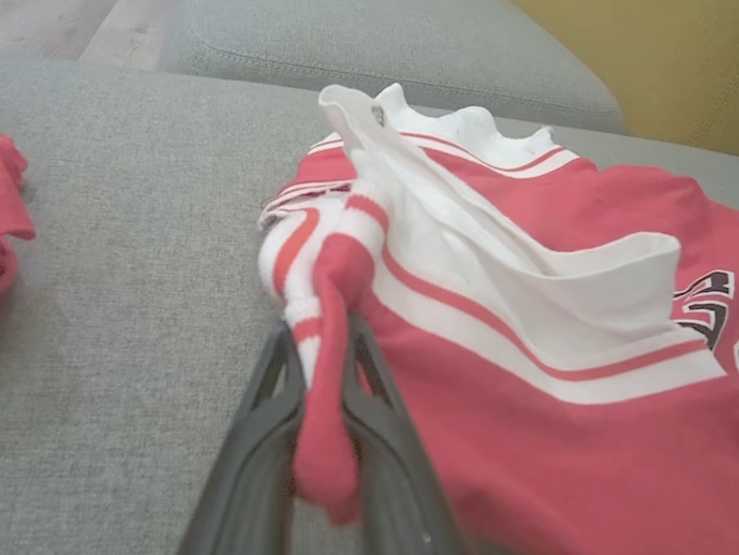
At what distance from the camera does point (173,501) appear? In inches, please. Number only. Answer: 5.4
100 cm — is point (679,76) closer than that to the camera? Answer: Yes
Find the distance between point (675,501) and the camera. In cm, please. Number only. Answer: 14.9
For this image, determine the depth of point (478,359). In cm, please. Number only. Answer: 13.0
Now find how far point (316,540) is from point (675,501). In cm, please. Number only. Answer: 9.9
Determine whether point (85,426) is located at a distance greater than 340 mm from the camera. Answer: No
